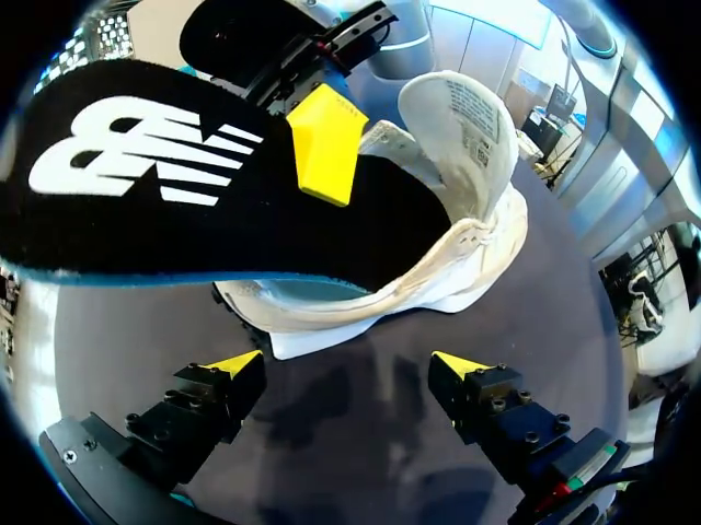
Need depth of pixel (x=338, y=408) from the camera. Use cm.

15.3 cm

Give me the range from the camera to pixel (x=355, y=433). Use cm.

14.3 cm

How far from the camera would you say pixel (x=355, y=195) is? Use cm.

8.0 cm

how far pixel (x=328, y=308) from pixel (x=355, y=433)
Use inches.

4.6 in

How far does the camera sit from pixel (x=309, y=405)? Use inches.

6.0 in

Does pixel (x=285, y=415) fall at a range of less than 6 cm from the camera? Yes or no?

no

